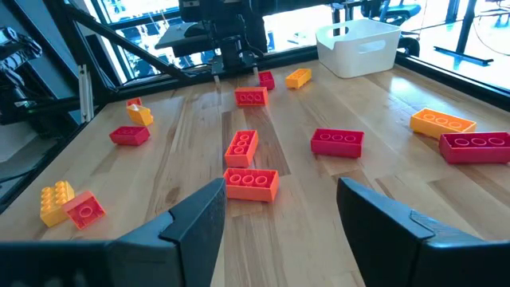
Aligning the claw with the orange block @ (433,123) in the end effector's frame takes 21.3 centimeters right and 3.5 centimeters down.
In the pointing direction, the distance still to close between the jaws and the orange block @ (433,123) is 22.5 centimeters.
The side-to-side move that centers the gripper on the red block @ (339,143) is 9.0 centimeters right.
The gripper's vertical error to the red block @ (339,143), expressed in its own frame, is 5.8 centimeters down.
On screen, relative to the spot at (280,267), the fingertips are higher.
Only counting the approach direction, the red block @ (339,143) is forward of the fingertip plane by 21.4 centimeters.
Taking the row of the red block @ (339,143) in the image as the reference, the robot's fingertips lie below it.
